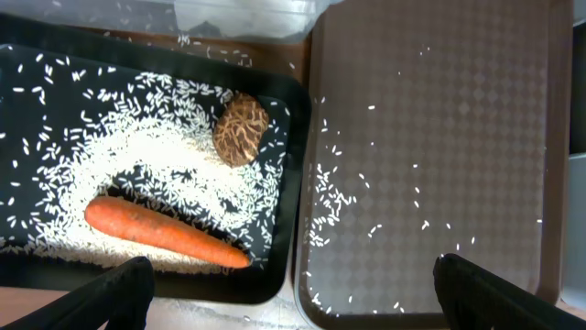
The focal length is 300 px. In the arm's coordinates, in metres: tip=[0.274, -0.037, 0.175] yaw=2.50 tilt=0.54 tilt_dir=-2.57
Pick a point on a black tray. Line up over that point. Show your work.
Black tray: at (249, 287)
Going straight down, the gripper lands at: (252, 211)
Offset right in the image: about -0.002 m
Offset up in the image: about -0.066 m
Image right, in the arm's axes = (cos(yaw), sin(yaw)) = (cos(2.50), sin(2.50)) = (-0.801, 0.598)
Image up, in the arm's axes = (-sin(yaw), cos(yaw)) = (-0.598, -0.801)
Move = offset right * image right + offset up * image up = -0.002 * (-0.801, 0.598) + (-0.066) * (-0.598, -0.801) = (0.041, 0.052) m
New position = tip + move = (0.274, -0.037) + (0.041, 0.052) = (0.315, 0.015) m
Length of the move = sqrt(0.041^2 + 0.052^2) = 0.066 m
Already lined up (within 0.02 m)? 0.066 >= 0.02, so no
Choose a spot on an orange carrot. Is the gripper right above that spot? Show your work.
Orange carrot: at (126, 221)
Going straight down, the gripper lands at: (252, 211)
Offset right in the image: about -0.099 m
Offset up in the image: about -0.005 m
Image right, in the arm's axes = (cos(yaw), sin(yaw)) = (cos(2.50), sin(2.50)) = (-0.801, 0.598)
Image up, in the arm's axes = (-sin(yaw), cos(yaw)) = (-0.598, -0.801)
Move = offset right * image right + offset up * image up = -0.099 * (-0.801, 0.598) + (-0.005) * (-0.598, -0.801) = (0.082, -0.055) m
New position = tip + move = (0.274, -0.037) + (0.082, -0.055) = (0.356, -0.092) m
Length of the move = sqrt(0.082^2 + (-0.055)^2) = 0.099 m
Lined up (within 0.02 m)? 0.099 >= 0.02, so no
